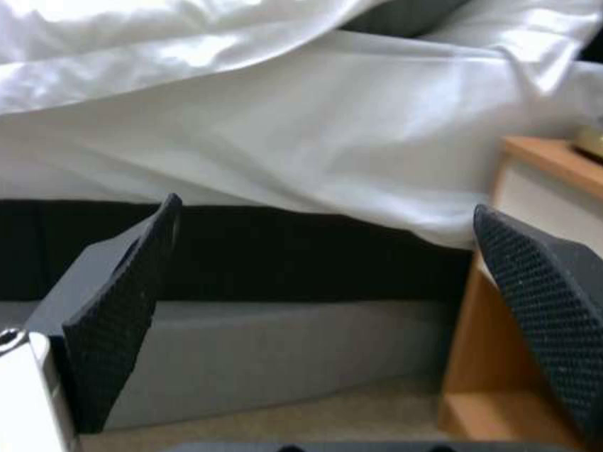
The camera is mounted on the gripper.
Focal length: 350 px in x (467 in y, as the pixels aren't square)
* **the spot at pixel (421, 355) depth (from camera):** 28.4 in.
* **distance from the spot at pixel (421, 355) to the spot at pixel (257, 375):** 13.6 in.
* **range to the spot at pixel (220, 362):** 22.4 in.
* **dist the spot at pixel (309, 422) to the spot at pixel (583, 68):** 24.4 in.
